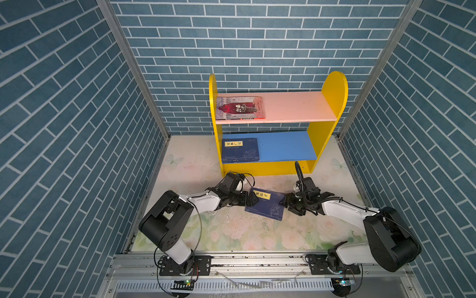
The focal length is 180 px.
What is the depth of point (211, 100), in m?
0.666
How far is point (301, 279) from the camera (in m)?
0.727
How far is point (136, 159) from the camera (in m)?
0.950
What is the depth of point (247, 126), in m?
1.233
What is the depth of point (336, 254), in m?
0.653
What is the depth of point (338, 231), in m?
0.842
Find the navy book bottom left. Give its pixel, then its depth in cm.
(241, 149), 94.7 cm
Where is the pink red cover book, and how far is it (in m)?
(241, 107), 0.767 m
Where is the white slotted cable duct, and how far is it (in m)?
(321, 284), 0.715 m
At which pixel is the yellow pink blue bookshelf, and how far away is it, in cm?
(323, 106), 79.0 cm
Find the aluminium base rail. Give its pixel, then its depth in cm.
(150, 275), 73.0 cm
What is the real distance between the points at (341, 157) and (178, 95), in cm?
105.1
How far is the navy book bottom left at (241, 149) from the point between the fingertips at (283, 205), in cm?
35.3
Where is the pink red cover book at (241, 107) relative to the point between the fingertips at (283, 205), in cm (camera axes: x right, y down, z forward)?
-20.7, -45.3, -13.8
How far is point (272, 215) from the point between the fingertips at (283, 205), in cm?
7.7
